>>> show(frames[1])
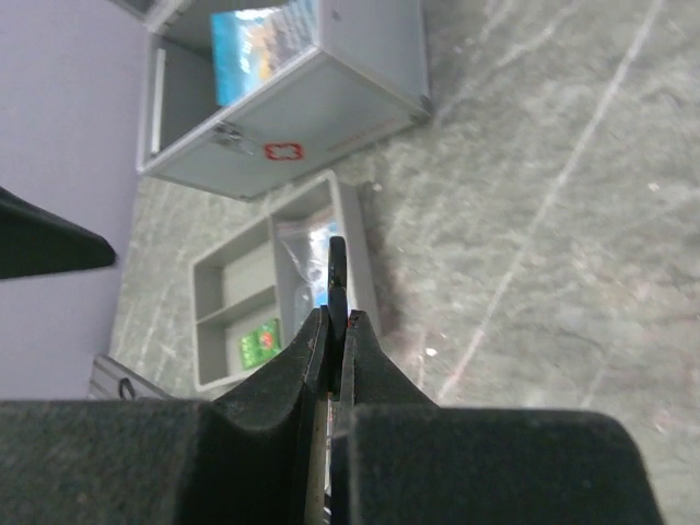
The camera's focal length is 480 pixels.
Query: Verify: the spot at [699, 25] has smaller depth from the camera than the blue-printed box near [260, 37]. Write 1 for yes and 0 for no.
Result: 1
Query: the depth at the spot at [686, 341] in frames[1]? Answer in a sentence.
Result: It's about 9.2 in away.
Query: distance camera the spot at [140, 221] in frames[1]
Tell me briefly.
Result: 28.9 in or so.
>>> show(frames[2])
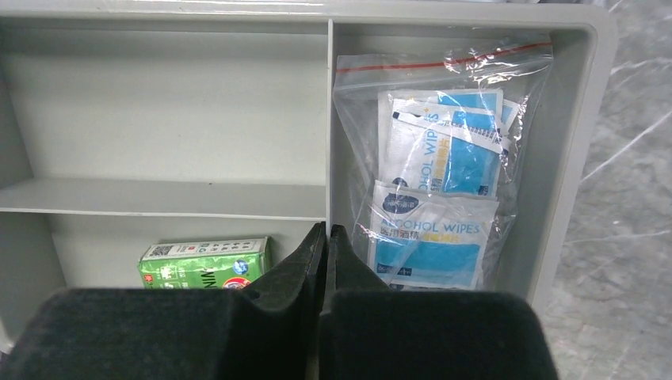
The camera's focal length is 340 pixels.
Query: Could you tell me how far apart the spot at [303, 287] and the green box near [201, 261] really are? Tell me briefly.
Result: Close to 3.5 in.
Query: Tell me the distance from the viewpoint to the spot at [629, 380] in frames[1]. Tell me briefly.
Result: 9.8 in.
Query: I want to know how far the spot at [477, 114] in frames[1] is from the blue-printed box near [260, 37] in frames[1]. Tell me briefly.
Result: ~8.3 in
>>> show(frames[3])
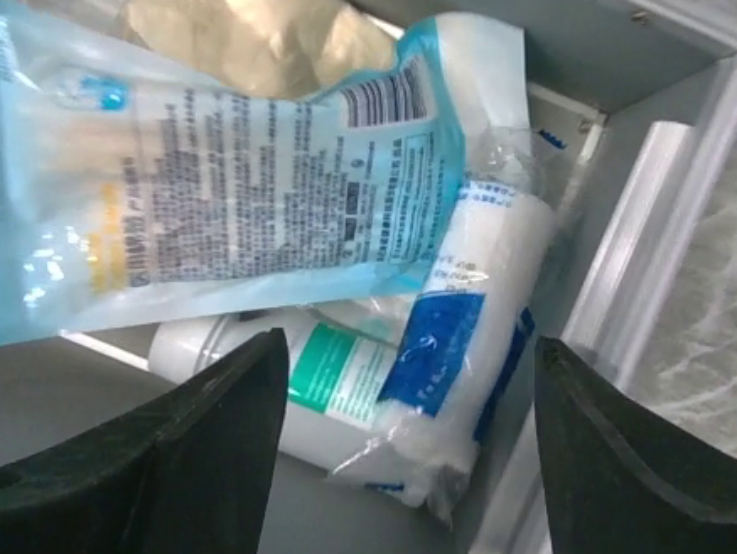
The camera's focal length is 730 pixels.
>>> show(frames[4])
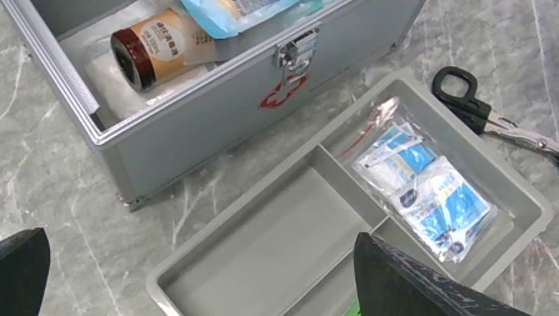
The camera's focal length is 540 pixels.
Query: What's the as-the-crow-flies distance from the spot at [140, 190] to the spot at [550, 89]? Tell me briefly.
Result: Somewhere around 12.9 in.
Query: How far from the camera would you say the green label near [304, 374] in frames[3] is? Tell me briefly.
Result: 9.0 in from the camera.
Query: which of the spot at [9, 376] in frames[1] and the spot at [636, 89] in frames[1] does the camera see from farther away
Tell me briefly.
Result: Looks like the spot at [9, 376] in frames[1].
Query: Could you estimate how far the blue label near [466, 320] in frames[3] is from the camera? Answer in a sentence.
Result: I'd say 8.1 in.
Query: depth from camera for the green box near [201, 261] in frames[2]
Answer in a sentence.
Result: That's 5.9 in.
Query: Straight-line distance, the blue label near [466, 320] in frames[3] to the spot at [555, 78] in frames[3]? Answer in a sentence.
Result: My estimate is 3.5 in.
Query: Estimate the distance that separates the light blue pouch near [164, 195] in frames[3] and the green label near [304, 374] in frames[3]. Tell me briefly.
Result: Somewhere around 2.7 in.
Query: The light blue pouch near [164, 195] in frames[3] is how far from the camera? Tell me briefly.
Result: Looks like 8.2 in.
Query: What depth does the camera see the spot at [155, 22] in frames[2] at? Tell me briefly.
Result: Approximately 5.2 in.
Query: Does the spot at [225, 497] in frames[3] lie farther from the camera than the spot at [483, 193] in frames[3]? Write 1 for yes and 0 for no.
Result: 0
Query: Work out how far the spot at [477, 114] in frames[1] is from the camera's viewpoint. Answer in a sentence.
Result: It's about 13.3 in away.
